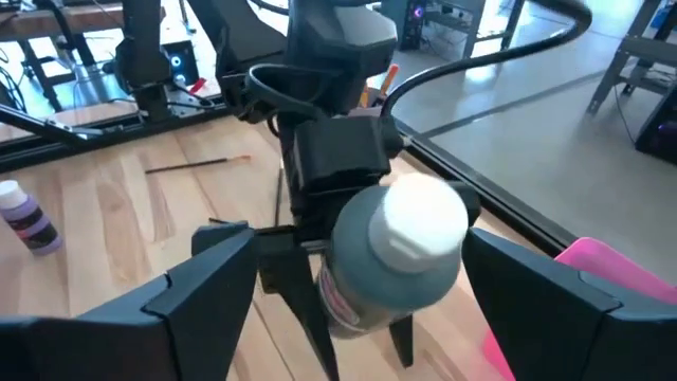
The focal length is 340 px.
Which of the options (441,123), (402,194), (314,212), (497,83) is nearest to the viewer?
(402,194)

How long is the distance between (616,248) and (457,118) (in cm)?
126.6

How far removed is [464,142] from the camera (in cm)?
223.9

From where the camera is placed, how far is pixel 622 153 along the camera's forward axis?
7.028ft

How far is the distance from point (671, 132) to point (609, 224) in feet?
2.865

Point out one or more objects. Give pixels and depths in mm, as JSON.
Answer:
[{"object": "dark grey white-capped paint bottle", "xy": [386, 259], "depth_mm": 111}]

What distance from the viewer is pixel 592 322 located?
0.060 m

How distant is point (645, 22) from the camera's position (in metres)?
2.207

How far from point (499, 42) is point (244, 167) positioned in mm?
3672

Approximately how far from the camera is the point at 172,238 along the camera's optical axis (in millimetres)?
463

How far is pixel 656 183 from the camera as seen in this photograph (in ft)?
6.315

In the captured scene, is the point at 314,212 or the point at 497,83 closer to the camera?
the point at 314,212

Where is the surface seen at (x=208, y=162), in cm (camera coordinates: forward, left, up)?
(59.3, 22.1, 4.3)

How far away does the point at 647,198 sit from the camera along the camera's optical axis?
1.824 metres

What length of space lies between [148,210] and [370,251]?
481 millimetres

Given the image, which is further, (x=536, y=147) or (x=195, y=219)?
(x=536, y=147)

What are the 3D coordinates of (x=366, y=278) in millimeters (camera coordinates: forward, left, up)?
(119, -10, -32)

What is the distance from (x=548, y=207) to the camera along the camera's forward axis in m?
1.769
